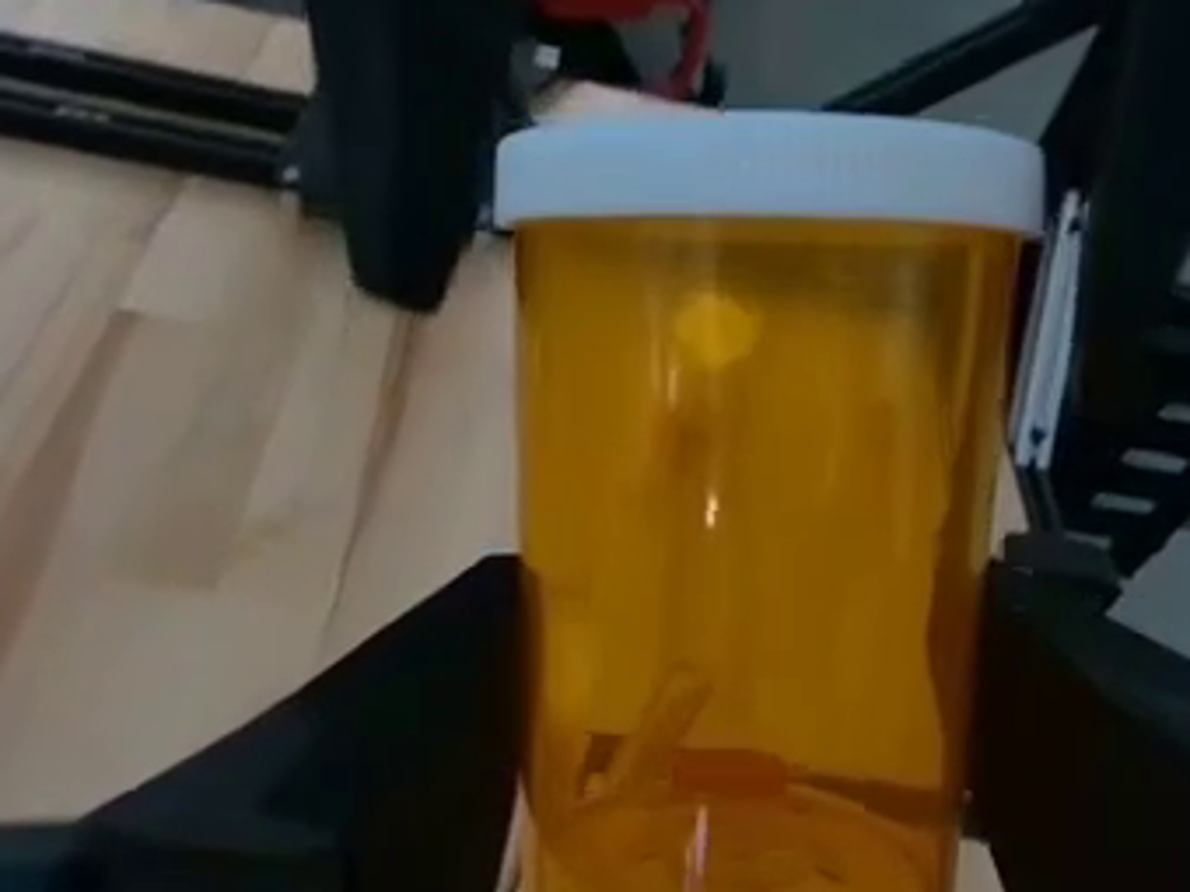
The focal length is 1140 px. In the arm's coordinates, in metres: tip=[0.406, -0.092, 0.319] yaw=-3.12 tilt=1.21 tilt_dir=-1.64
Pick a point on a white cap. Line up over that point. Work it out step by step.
White cap: at (799, 166)
Going straight down, the gripper lands at: (753, 620)
Offset right in the image ≈ -0.011 m (measured parallel to the ground, though from here the point appears right of the landing spot)
Offset up in the image ≈ 0.002 m
Image right, in the arm's axes = (cos(yaw), sin(yaw)) = (cos(-3.12), sin(-3.12)) = (-1.000, -0.022)
Image up, in the arm's axes = (-sin(yaw), cos(yaw)) = (0.022, -1.000)
Move = offset right * image right + offset up * image up = -0.011 * (-1.000, -0.022) + 0.002 * (0.022, -1.000) = (0.011, -0.002) m
Goal = tip + move = (0.406, -0.092) + (0.011, -0.002) = (0.417, -0.094) m
Distance to move = sqrt(0.011^2 + (-0.002)^2) = 0.011 m
Lined up before the move (within 0.02 m)? 0.011 < 0.02, so yes
